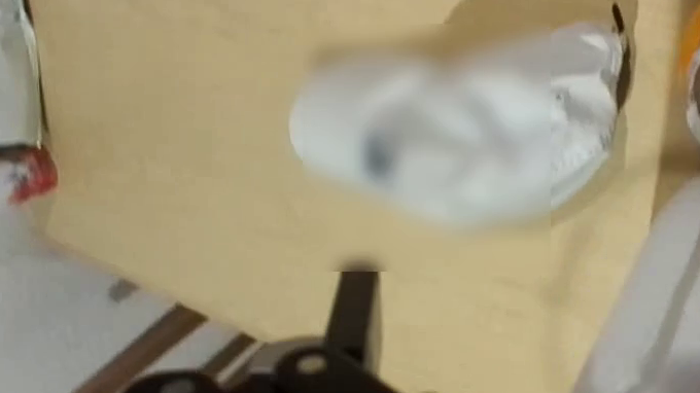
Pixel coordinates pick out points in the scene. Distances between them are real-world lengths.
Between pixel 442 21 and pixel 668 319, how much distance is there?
33.1 centimetres

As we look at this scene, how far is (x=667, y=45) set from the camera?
462 millimetres

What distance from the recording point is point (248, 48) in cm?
71.1

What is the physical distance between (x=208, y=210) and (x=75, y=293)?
0.44 metres

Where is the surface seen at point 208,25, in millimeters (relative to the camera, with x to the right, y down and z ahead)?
(-129, -160, 734)

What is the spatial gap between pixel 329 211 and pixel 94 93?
34.5 cm

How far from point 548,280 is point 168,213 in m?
0.48

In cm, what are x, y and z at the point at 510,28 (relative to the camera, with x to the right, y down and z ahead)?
(11.4, -12.0, 53.1)

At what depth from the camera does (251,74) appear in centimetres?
72.2

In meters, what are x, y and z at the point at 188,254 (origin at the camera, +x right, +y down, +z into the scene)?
(-0.184, 0.068, 0.909)

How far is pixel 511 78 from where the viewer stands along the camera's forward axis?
46.0cm

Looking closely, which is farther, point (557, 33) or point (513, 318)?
point (513, 318)

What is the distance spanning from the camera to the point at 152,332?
1.16 meters

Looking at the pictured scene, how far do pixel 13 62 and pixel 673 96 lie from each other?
736 mm

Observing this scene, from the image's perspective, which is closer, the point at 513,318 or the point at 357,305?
the point at 357,305

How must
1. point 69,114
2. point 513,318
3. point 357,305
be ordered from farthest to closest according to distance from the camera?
1. point 69,114
2. point 513,318
3. point 357,305

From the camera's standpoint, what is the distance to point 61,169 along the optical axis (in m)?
1.02

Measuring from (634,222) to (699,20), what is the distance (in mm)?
237

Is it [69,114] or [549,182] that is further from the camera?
[69,114]

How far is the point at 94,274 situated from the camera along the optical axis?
119.3 centimetres

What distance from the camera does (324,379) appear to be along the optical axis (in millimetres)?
112

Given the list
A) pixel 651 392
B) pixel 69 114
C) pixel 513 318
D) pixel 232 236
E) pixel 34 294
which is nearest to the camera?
pixel 651 392

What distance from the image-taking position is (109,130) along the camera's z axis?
0.91 meters
